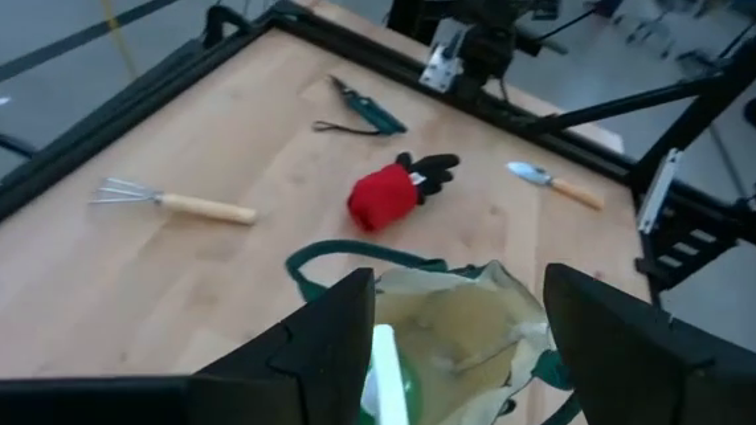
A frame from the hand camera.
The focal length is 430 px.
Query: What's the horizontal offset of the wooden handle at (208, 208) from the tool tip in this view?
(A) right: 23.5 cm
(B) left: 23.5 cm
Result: B
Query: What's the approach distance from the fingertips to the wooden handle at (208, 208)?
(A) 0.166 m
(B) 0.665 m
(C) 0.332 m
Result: C
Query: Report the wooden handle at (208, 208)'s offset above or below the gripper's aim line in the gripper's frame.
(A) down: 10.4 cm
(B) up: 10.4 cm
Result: A
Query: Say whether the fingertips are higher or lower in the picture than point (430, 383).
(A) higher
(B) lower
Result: A
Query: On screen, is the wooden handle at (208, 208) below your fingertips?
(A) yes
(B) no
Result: B
